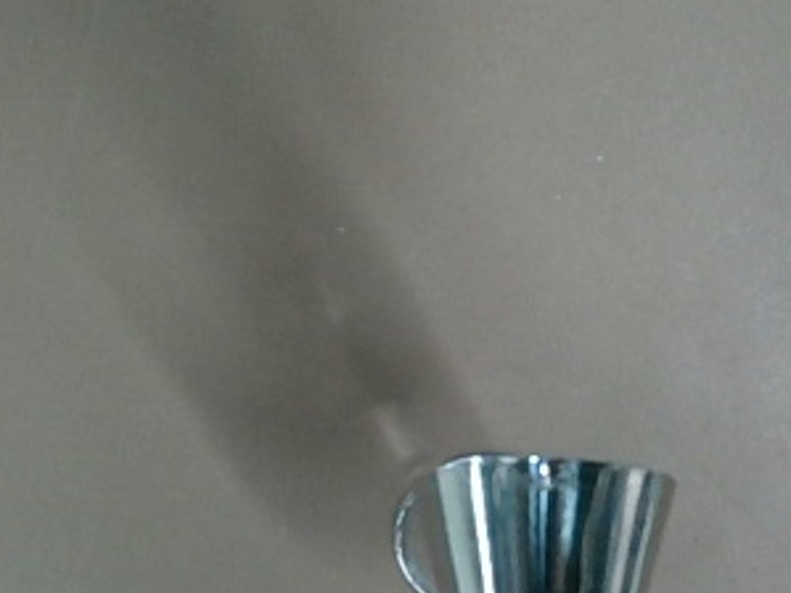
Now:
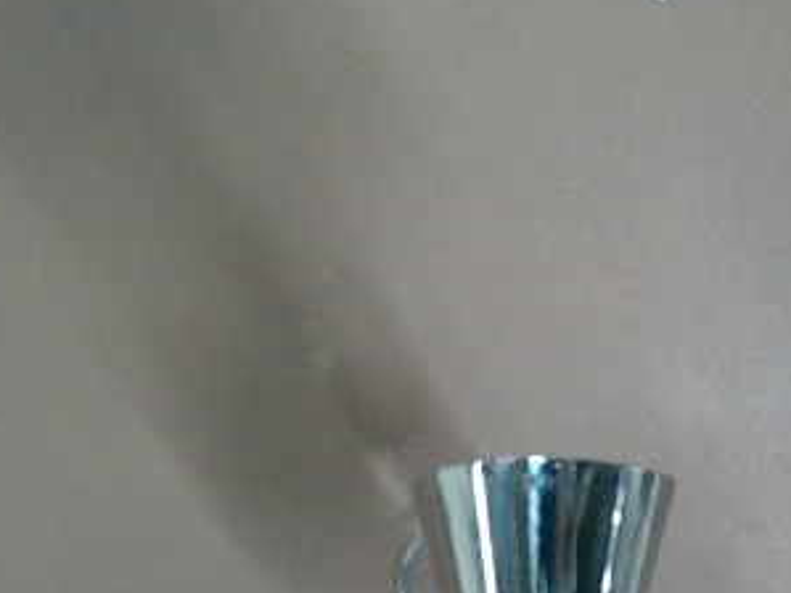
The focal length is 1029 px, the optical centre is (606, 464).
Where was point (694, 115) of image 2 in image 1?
[725, 100]
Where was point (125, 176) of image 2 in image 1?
[146, 117]
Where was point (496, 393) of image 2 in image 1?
[503, 358]
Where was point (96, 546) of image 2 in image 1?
[105, 472]
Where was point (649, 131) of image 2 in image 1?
[677, 112]
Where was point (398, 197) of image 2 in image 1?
[418, 159]
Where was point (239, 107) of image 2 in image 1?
[263, 56]
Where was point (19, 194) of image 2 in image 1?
[39, 127]
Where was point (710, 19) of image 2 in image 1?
[750, 4]
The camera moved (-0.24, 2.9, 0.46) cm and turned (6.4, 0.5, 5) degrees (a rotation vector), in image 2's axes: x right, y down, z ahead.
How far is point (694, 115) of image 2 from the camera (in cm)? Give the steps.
Match in image 1: (725, 100)
Lens distortion: small
With the camera's turn undone = (725, 100) rotated by (-6.4, -0.5, -5) degrees = (686, 217)
Disparity in y = 217 − 115 = 102 px
Pixels from centre = 217 − 464 = -247 px
Depth = (focal length × move down − pixels from centre × move ahead) ÷ disparity = (1029 × 2.9 − (-247) × 0.46) ÷ 102 = (2984.1 − (-113.62)) ÷ 102 = 3097.72 ÷ 102 = 30.4 cm
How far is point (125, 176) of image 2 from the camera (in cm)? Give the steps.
Match in image 1: (146, 117)
Lens distortion: small
With the camera's turn undone = (146, 117) rotated by (-6.4, -0.5, -5) degrees = (126, 280)
Disparity in y = 280 − 176 = 104 px
Pixels from centre = 280 − 464 = -184 px
Depth = (focal length × move down − pixels from centre × move ahead) ÷ disparity = (1029 × 2.9 − (-184) × 0.46) ÷ 104 = (2984.1 − (-84.64)) ÷ 104 = 3068.74 ÷ 104 = 29.5 cm
